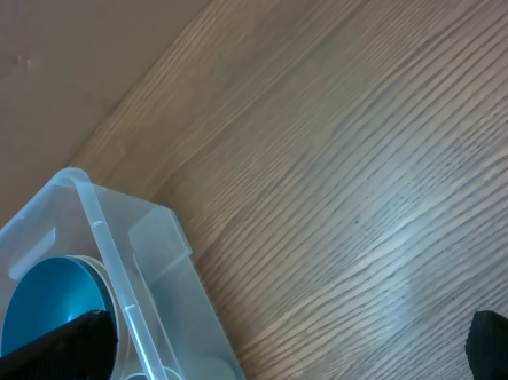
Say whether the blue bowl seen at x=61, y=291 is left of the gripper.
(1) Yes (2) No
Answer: (1) Yes
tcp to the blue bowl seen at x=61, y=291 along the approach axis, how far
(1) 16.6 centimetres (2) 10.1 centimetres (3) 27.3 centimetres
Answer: (3) 27.3 centimetres
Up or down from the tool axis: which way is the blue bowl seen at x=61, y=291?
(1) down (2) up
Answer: (1) down
